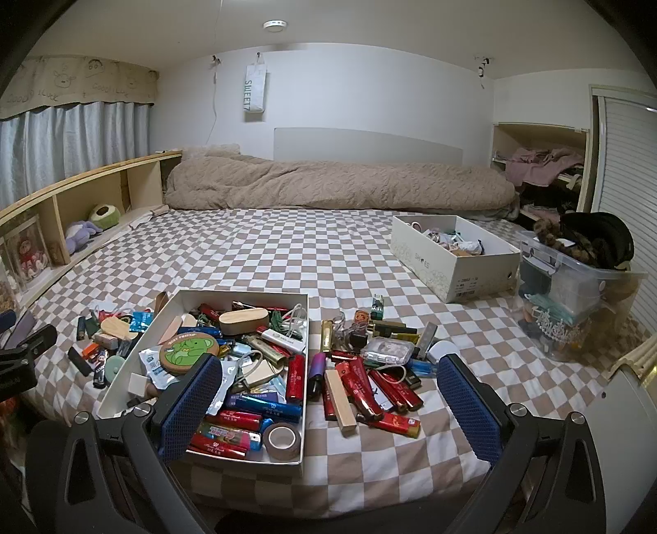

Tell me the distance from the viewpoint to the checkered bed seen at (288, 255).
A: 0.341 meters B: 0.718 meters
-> B: 0.718 meters
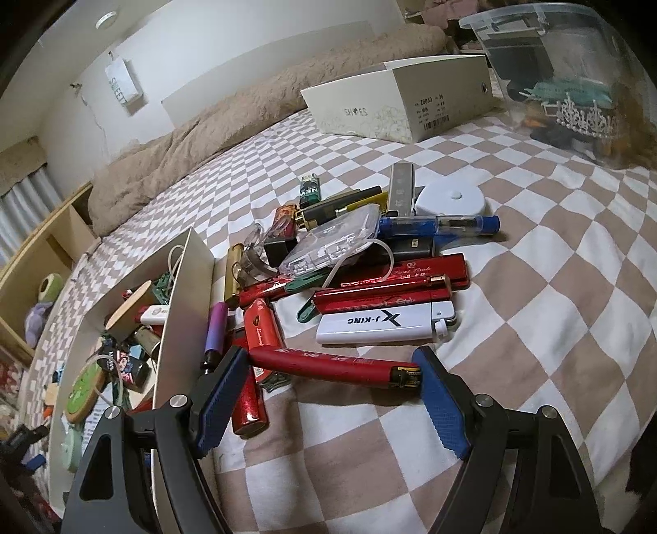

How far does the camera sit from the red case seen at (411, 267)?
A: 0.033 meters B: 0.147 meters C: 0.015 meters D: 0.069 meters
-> B: 0.147 meters
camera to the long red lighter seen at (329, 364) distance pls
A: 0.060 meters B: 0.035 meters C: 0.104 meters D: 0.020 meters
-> C: 0.104 meters
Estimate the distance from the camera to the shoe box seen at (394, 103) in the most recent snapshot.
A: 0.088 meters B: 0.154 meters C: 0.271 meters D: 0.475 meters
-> C: 0.271 meters
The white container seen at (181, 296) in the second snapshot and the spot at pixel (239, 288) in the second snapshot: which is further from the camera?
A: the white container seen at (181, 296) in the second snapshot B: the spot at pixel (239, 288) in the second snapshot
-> B: the spot at pixel (239, 288) in the second snapshot
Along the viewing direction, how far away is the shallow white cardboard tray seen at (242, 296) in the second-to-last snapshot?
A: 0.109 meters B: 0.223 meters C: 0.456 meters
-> C: 0.456 meters
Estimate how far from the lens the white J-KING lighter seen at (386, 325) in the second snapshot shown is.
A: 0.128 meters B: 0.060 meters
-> A: 0.128 meters
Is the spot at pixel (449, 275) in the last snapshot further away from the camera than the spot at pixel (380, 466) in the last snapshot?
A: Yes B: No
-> A: Yes
